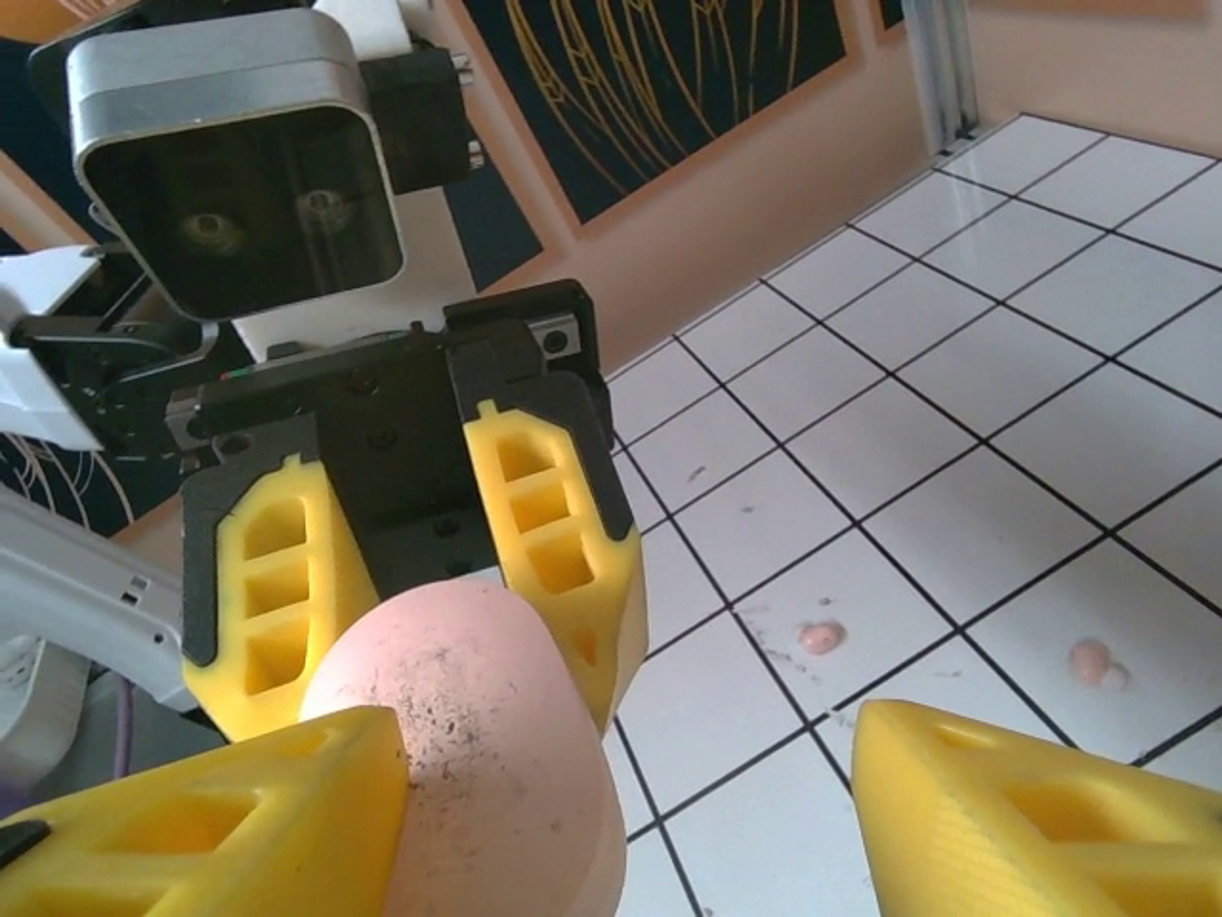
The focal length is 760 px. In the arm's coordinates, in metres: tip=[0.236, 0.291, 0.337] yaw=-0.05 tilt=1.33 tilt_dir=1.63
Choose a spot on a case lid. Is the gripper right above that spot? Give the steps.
Case lid: at (487, 746)
Where the gripper would land: (632, 751)
Error right in the image: about -0.017 m
Error up in the image: about 0.001 m
Image right, in the arm's axes = (cos(yaw), sin(yaw)) = (cos(-0.05), sin(-0.05)) = (0.999, -0.050)
Image up, in the arm's axes = (-sin(yaw), cos(yaw)) = (0.050, 0.999)
Move = error right * image right + error up * image up = -0.017 * (0.999, -0.050) + 0.001 * (0.050, 0.999) = (-0.017, 0.002) m
Target = tip + move = (0.236, 0.291) + (-0.017, 0.002) = (0.219, 0.293) m
Length of the move = sqrt((-0.017)^2 + 0.002^2) = 0.017 m
Lined up (within 0.02 m)? 0.017 < 0.02, so yes
